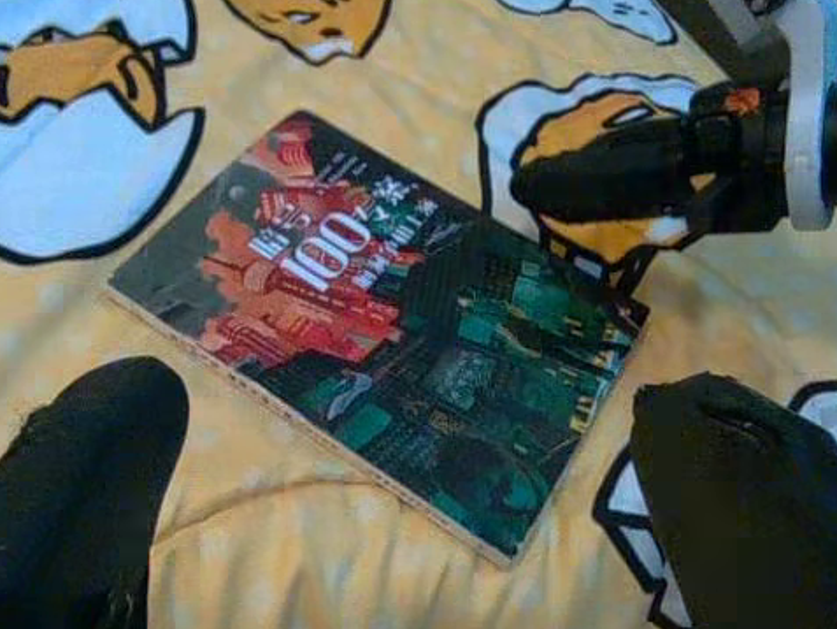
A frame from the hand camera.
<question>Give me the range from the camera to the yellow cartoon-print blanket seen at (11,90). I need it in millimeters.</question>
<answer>about 368mm</answer>
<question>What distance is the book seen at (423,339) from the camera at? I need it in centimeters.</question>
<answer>about 31.0cm</answer>
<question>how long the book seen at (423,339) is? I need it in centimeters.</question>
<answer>about 20.3cm</answer>
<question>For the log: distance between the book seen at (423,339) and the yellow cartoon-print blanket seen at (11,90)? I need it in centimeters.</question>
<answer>about 25.1cm</answer>
